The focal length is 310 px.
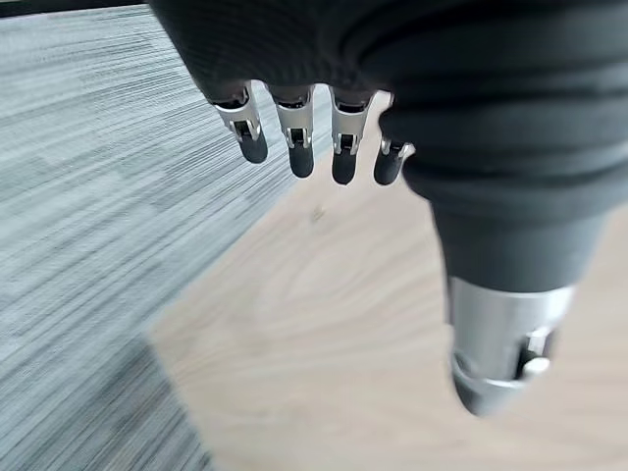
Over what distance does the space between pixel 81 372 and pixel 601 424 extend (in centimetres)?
74.7

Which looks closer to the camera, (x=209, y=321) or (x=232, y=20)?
(x=232, y=20)

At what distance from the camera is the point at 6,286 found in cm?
55.3

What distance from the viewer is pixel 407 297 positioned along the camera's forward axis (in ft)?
0.604

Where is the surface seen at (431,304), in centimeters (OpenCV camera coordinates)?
(6.4, 3.1, 17.5)

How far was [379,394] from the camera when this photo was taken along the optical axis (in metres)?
0.228

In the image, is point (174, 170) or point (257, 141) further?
point (174, 170)

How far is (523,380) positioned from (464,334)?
0.016 meters

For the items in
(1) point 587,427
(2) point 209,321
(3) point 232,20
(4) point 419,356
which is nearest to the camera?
(3) point 232,20

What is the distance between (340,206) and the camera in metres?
0.196

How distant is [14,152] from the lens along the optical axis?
24.94 inches

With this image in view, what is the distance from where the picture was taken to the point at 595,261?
120 millimetres

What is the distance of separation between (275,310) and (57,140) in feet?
2.479

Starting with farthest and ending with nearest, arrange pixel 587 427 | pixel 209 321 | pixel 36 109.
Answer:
pixel 36 109 → pixel 209 321 → pixel 587 427

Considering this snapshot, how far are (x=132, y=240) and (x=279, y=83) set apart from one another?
0.773 m

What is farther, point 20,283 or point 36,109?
point 36,109

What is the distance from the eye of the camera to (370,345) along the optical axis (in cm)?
21.8

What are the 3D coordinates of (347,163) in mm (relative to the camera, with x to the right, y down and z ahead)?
(15, -49, 171)

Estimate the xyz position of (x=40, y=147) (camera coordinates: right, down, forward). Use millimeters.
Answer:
(-615, -225, 666)

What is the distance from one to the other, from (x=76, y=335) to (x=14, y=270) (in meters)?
0.164

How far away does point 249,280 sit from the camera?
300mm

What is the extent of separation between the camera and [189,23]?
65mm

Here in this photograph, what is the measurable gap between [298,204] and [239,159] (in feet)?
2.876
